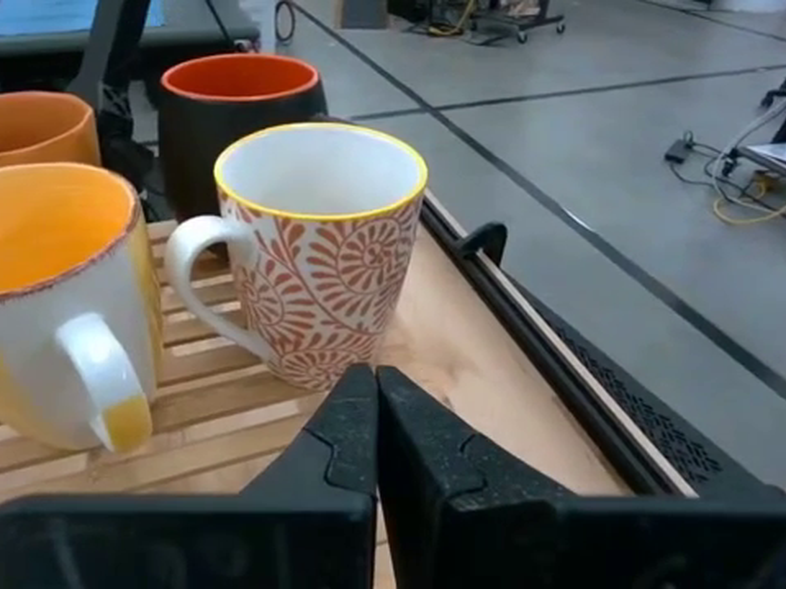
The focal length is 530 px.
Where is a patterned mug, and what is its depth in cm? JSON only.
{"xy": [326, 246], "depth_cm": 19.3}
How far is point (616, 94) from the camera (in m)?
3.55
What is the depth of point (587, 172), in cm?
269.0
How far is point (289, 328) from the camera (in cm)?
22.5
